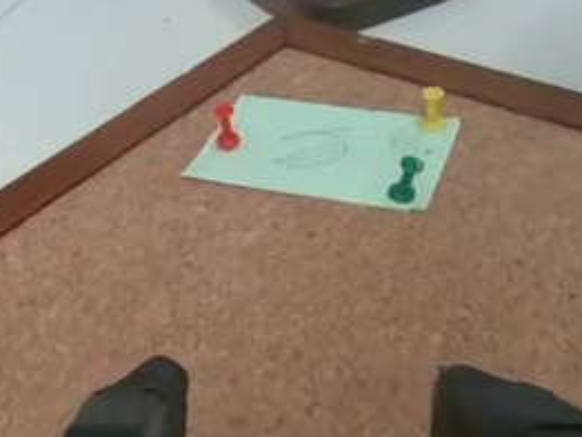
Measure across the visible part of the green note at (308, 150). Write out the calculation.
True size ≈ 7.5 cm
Edges: (207, 139), (445, 166)
Size in pixels = √((445 - 207)² + (166 - 139)²) = 240 px
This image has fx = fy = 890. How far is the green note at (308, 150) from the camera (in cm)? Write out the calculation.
Depth = focal length × true size / size in pixels = 890 × 7.5 / 240 = 27.8 cm
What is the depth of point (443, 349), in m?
0.21
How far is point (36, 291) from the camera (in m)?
0.24
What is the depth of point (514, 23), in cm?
34.6
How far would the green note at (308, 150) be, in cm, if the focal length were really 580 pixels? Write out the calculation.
Depth = focal length × true size / size in pixels = 580 × 7.5 / 240 = 18.1 cm
